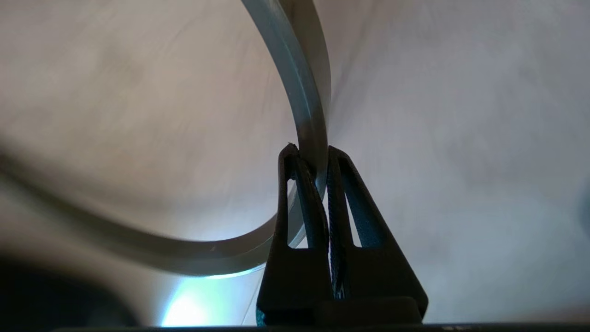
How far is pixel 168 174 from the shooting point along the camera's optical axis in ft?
0.787

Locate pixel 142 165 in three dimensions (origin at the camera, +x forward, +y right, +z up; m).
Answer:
(0.235, -0.123, 0.001)

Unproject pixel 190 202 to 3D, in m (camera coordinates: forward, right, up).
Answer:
(0.261, -0.094, -0.031)

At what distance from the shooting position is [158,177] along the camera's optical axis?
24.2 cm

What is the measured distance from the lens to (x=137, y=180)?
246 millimetres

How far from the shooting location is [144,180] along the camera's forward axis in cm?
24.5

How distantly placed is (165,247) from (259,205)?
0.080 m

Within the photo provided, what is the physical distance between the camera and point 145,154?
0.228m

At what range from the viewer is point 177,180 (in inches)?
9.61

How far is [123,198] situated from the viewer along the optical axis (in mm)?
259

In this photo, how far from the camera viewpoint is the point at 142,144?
0.731ft

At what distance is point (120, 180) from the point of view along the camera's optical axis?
24.6 centimetres

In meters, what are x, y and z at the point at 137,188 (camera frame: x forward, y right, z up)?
(0.251, -0.135, -0.018)
